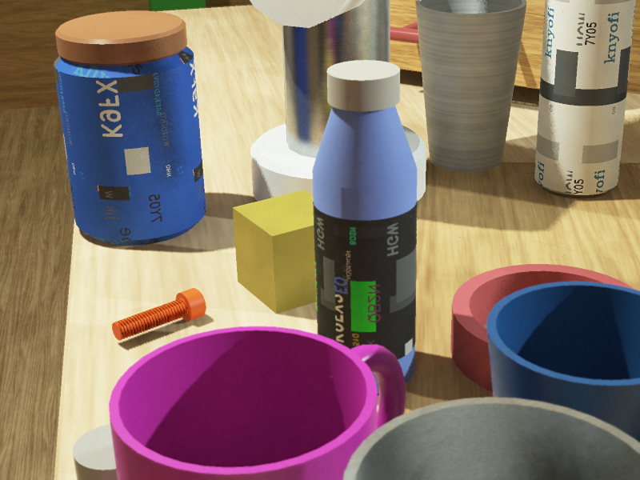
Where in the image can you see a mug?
(251, 406)

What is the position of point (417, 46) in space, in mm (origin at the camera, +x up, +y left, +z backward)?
(162, -81, -885)

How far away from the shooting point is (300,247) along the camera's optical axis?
54.3 centimetres

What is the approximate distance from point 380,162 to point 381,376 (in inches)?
3.75

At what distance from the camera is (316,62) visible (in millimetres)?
625

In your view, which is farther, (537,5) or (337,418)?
(537,5)

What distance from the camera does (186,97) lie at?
61.2 cm

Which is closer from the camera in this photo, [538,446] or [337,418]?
[538,446]

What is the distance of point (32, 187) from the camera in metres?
2.753

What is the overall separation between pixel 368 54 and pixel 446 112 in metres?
0.098

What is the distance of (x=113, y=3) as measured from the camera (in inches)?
129.26

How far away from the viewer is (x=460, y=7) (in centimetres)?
73.0

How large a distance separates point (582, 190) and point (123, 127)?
285 mm

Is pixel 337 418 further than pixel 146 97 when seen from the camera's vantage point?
No

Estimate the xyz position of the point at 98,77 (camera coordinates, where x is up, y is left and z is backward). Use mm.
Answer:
(90, 122, -584)

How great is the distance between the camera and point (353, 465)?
26.8cm

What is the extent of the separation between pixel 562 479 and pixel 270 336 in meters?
0.118

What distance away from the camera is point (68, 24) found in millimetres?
615

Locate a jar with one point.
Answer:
(130, 126)
